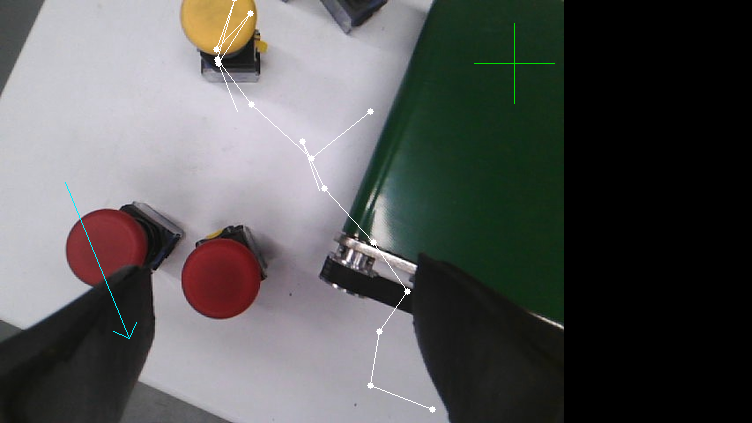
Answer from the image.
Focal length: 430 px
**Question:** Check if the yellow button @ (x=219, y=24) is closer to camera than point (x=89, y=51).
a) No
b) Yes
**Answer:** b) Yes

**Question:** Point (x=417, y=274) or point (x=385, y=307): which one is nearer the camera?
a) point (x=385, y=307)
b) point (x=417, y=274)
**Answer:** b) point (x=417, y=274)

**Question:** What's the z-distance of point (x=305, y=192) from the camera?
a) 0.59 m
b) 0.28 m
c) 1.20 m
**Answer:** b) 0.28 m

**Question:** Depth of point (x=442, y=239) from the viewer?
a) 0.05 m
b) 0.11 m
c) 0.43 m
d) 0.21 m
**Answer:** d) 0.21 m

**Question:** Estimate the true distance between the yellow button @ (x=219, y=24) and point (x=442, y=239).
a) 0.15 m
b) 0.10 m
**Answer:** a) 0.15 m

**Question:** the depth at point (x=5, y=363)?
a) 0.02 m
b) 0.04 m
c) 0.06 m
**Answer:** c) 0.06 m

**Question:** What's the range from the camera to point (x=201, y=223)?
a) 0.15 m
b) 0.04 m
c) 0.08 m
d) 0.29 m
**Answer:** d) 0.29 m

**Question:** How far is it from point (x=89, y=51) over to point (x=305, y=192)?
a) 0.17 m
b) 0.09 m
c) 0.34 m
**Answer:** a) 0.17 m

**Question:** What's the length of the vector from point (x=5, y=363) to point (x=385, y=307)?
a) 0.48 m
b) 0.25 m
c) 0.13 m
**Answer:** b) 0.25 m

